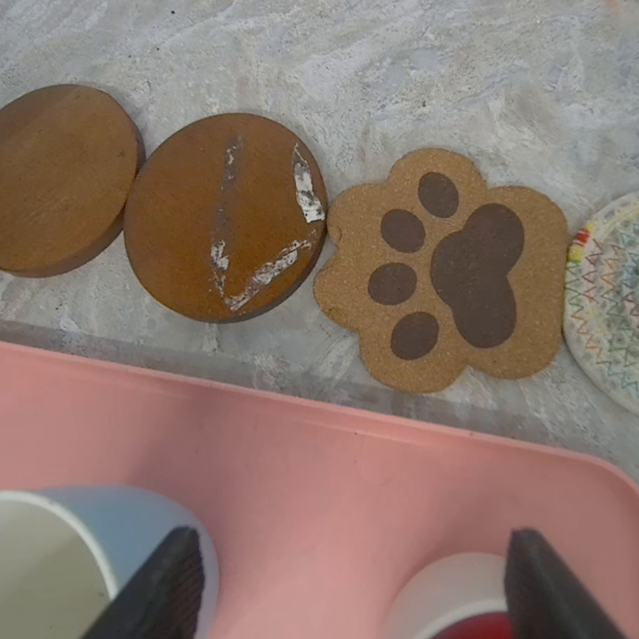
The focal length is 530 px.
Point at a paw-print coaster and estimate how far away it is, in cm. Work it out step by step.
Location: (441, 280)
Edges: (431, 391), (449, 151)
Apparent size = √((449 - 431)² + (391 - 151)²) = 241 px
Actual size ≈ 12.0 cm
Distance = focal length · actual size / apparent size = 530 · 12.0 / 241 = 26.4 cm
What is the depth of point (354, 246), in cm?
27.6
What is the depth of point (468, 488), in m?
0.235
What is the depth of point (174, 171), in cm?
29.4
